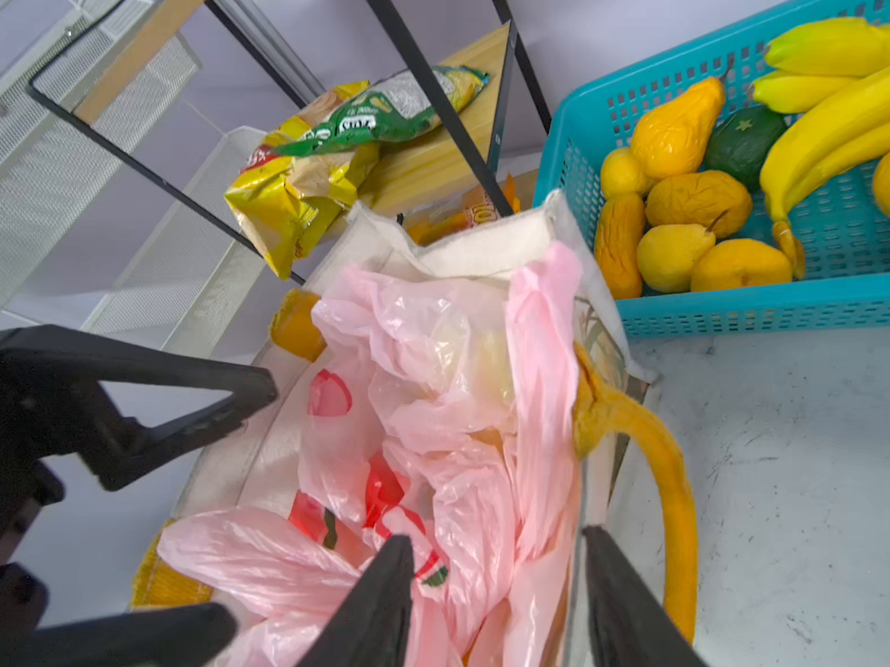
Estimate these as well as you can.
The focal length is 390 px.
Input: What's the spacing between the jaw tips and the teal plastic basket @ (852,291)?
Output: approximately 23.0cm
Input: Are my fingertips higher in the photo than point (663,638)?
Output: yes
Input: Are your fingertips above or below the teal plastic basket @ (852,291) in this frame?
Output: below
